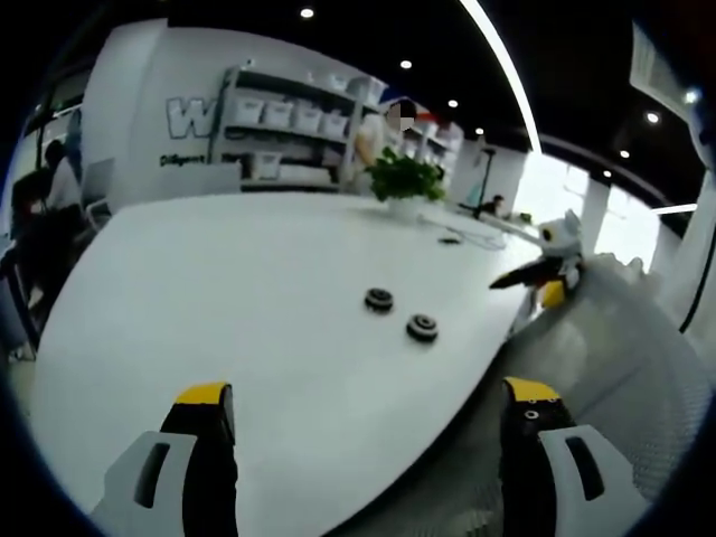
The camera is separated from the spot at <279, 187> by 2.58 m.
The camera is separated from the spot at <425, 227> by 0.98 m.
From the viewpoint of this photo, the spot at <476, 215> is 2.11 m away.
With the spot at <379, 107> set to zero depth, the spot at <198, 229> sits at -2.09 m.
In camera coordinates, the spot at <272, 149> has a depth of 2.41 m.
